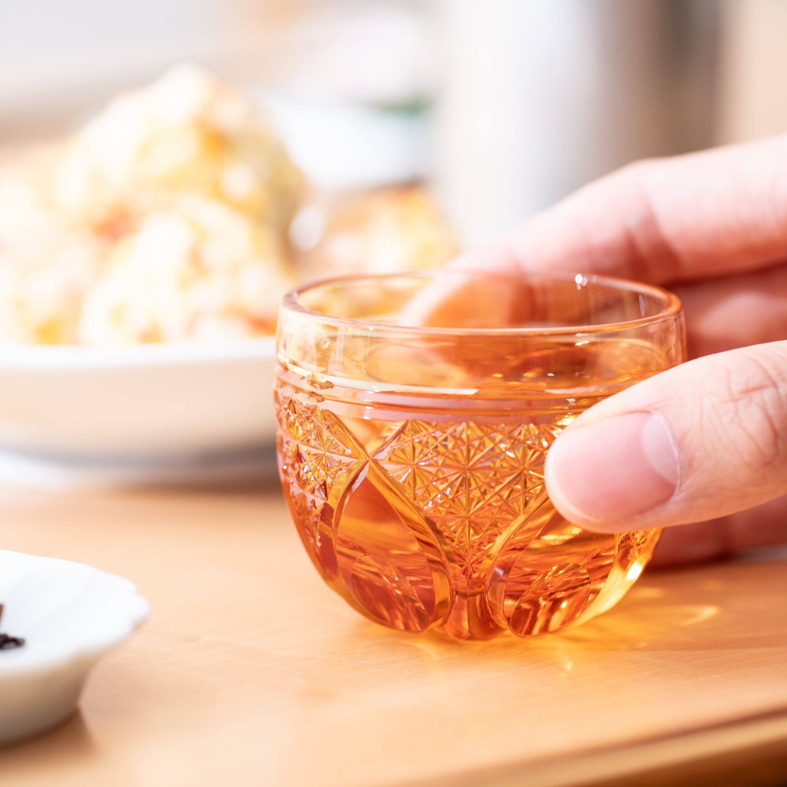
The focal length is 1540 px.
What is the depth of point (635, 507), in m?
0.188
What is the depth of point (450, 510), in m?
0.196
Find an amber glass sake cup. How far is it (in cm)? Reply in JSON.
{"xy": [457, 440], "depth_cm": 19.4}
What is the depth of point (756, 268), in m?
0.273
